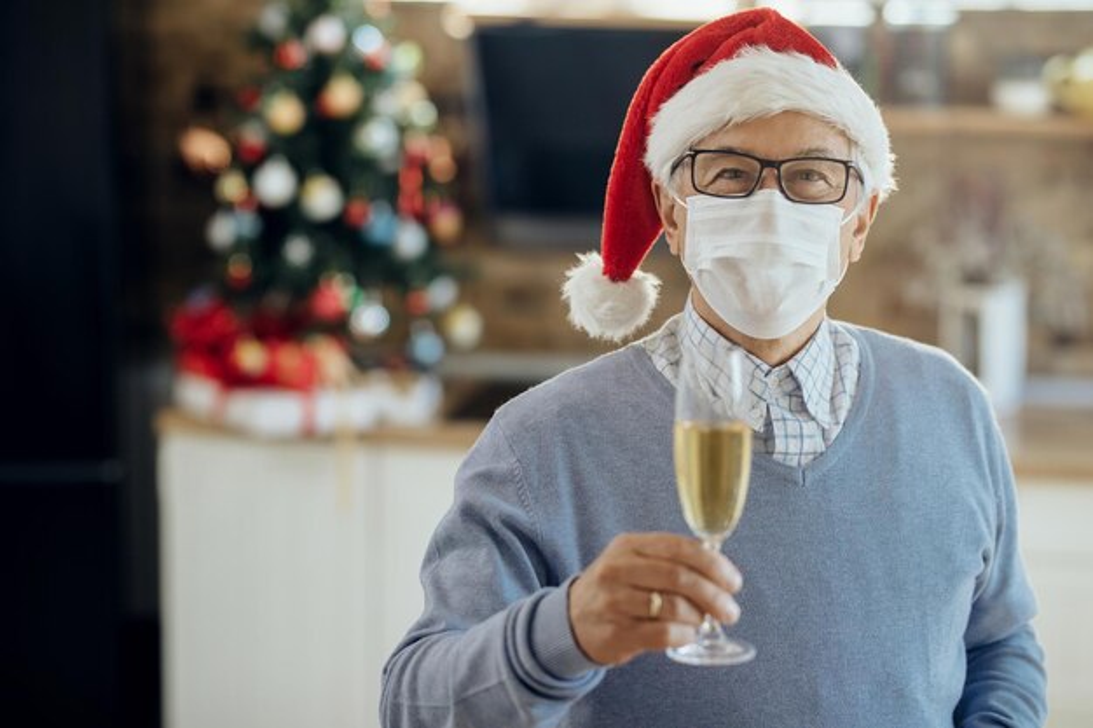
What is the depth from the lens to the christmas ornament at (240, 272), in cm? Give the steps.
Opposite edges: (239, 252), (239, 288)
True size across the line of sight ~ 7.8 cm
Size in pixels = 288 - 252 = 36 px
Focal length ~ 1600 px
Distance from the camera = focal length * true size / size in pixels = 1600 * 7.8 / 36 = 346.7 cm
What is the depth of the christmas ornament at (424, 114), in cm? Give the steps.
Opposite edges: (407, 115), (438, 115)
True size across the line of sight ~ 6.8 cm
Size in pixels = 438 - 407 = 31 px
Distance from the camera = focal length * true size / size in pixels = 1600 * 6.8 / 31 = 351.0 cm
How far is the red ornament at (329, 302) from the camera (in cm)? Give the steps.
Opposite edges: (330, 277), (330, 322)
True size across the line of sight ~ 9.7 cm
Size in pixels = 322 - 277 = 45 px
Distance from the camera = focal length * true size / size in pixels = 1600 * 9.7 / 45 = 344.9 cm
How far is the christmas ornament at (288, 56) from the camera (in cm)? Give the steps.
Opposite edges: (274, 54), (307, 54)
True size across the line of sight ~ 7.2 cm
Size in pixels = 307 - 274 = 33 px
Distance from the camera = focal length * true size / size in pixels = 1600 * 7.2 / 33 = 349.1 cm
